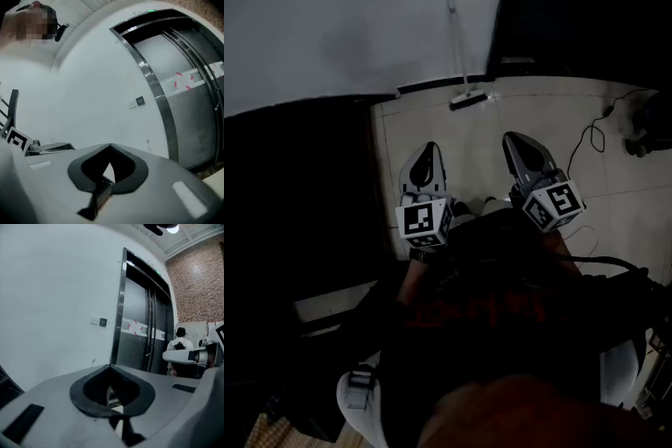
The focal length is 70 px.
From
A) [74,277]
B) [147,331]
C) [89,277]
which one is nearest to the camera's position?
[74,277]

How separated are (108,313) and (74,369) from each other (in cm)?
73.1

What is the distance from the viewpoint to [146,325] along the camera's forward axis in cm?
141.7

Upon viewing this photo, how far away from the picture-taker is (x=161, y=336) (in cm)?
177.0

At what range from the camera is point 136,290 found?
128.0 centimetres

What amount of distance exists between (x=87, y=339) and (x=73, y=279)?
702 mm

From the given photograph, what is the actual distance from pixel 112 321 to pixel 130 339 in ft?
1.79

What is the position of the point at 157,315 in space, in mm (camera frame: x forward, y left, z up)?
(1628, -1193, 543)

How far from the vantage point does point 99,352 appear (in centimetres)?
76.9

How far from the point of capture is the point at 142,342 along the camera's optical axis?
136.3cm

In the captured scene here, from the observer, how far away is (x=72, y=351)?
632mm

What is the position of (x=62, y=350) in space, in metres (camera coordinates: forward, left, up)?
(0.583, 0.481, -0.147)

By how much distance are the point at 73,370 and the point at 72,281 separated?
97.2 cm

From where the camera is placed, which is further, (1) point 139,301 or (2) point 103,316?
(1) point 139,301

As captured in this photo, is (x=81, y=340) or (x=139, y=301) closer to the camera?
(x=81, y=340)

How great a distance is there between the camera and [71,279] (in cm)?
58.1

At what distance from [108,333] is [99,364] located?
370mm

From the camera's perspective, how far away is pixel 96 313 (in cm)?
74.7

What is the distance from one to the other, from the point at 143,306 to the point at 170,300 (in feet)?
4.82

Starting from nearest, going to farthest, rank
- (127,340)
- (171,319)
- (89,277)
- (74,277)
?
(74,277), (89,277), (127,340), (171,319)

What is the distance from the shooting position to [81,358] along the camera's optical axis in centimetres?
67.4

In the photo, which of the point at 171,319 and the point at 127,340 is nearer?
the point at 127,340

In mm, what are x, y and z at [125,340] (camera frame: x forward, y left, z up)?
(1149, -219, -81)
